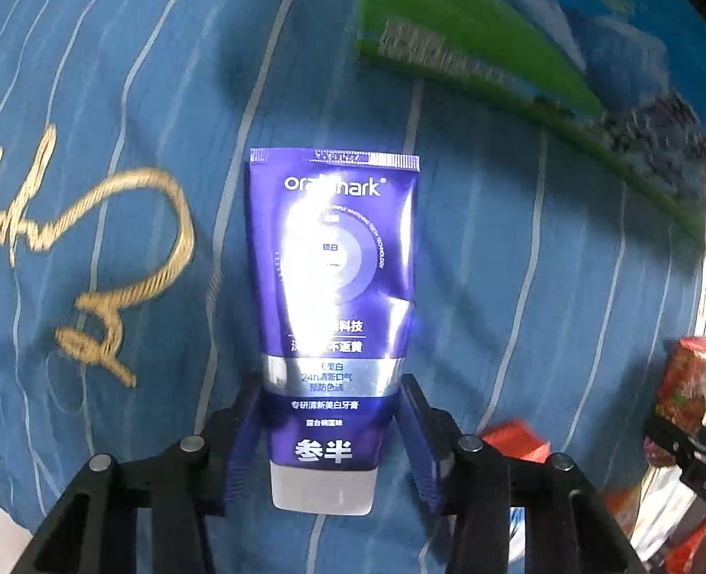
In this image, the depth of the purple toothpaste tube at (334, 276) is roughly 9cm.
The distance from the camera to the spot at pixel (289, 451) is 10cm.
Relative to the camera, the spot at pixel (473, 340) sits at a depth of 13cm.
The spot at pixel (376, 268) lies at roughly 9cm from the camera.
The camera's distance to the spot at pixel (144, 254) comes out to 11cm.
